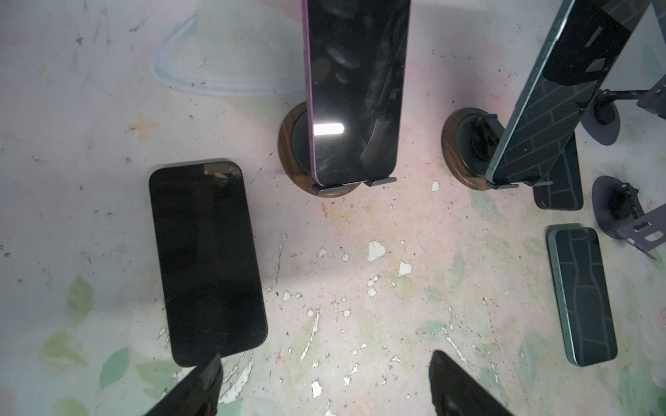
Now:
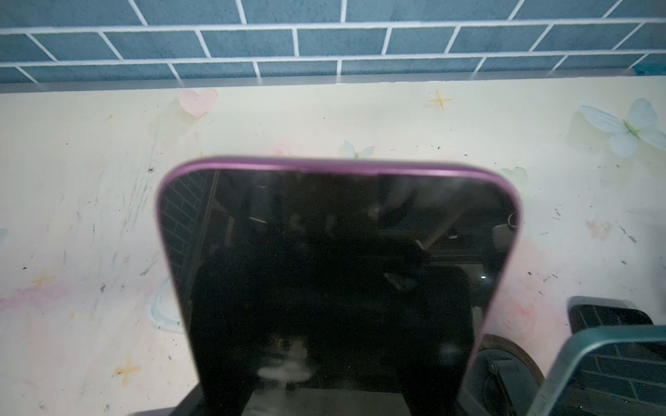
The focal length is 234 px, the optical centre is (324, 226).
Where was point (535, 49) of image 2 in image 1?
out of view
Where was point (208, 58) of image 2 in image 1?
out of view
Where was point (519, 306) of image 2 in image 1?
[493, 92]
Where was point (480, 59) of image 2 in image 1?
out of view
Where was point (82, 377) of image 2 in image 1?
[83, 132]
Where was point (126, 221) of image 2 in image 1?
out of view
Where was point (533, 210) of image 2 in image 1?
[506, 22]
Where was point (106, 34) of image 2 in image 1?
out of view
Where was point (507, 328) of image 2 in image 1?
[484, 107]
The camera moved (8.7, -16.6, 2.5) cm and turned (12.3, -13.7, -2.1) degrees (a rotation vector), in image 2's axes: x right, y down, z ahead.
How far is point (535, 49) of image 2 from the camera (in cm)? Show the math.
In image 1: out of view, so can't triangulate
Depth ≈ 33.8 cm
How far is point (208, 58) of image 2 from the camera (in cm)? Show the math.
In image 1: out of view, so can't triangulate
Depth ≈ 33.8 cm
